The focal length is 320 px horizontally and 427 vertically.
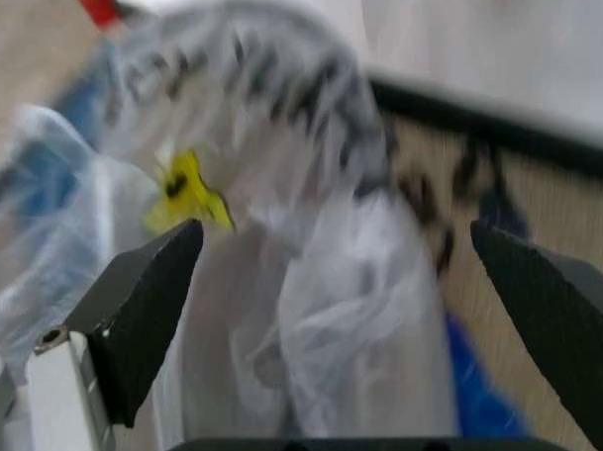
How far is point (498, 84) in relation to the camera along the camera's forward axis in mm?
346

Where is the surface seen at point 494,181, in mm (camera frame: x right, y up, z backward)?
(231, 40, -383)

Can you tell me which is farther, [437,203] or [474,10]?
[437,203]

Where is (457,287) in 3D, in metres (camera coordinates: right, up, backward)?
(0.171, -0.051, -0.353)

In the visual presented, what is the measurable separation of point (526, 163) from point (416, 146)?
5.00 inches

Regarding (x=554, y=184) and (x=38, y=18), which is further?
(x=38, y=18)

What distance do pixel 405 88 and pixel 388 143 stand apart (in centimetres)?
5.8

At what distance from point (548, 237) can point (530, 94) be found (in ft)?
0.382

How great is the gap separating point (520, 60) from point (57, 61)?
1.022 metres

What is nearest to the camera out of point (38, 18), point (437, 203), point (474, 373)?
point (474, 373)

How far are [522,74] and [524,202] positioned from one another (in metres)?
0.108

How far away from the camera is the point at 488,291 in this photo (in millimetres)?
342

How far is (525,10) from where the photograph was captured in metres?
0.287

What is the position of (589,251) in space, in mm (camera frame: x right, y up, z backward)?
(296, -20, -328)

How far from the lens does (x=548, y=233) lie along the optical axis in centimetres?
34.6

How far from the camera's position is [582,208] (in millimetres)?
345

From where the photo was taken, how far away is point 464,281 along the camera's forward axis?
1.159ft

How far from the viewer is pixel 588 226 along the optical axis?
0.337 m

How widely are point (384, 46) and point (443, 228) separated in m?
0.184

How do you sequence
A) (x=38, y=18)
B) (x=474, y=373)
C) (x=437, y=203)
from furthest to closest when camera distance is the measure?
(x=38, y=18)
(x=437, y=203)
(x=474, y=373)

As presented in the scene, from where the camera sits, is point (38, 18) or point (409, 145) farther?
point (38, 18)

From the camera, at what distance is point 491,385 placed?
30.9 cm

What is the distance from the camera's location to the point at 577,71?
0.293 meters
